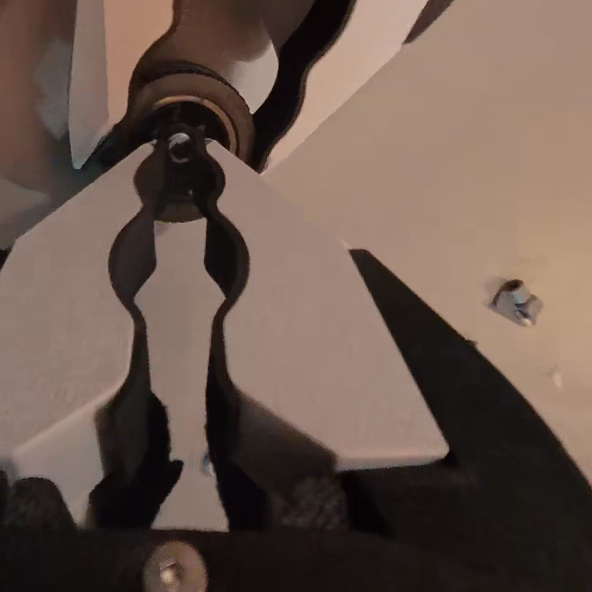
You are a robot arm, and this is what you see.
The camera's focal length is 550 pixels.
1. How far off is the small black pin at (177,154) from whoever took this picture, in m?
~0.131m
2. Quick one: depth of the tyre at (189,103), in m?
~0.139m
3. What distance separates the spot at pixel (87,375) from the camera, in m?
~0.071m
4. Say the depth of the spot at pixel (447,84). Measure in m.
~0.220m
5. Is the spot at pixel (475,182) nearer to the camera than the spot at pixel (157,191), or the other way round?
The spot at pixel (157,191)
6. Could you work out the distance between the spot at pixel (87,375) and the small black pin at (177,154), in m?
~0.076m
